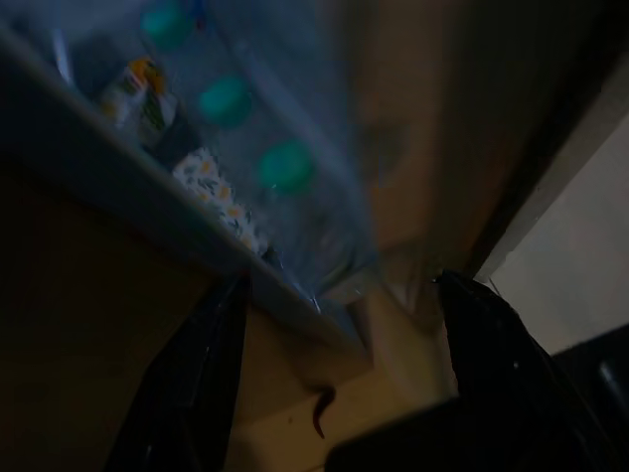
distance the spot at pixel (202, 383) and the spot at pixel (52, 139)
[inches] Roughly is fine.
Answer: 2 inches
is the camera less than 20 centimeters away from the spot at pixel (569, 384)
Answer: yes
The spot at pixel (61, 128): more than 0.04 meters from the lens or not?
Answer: yes
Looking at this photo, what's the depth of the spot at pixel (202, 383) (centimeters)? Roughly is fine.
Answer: 7 centimeters
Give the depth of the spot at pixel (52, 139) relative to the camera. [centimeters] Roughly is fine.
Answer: 8 centimeters
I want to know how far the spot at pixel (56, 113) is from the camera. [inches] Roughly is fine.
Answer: 3 inches
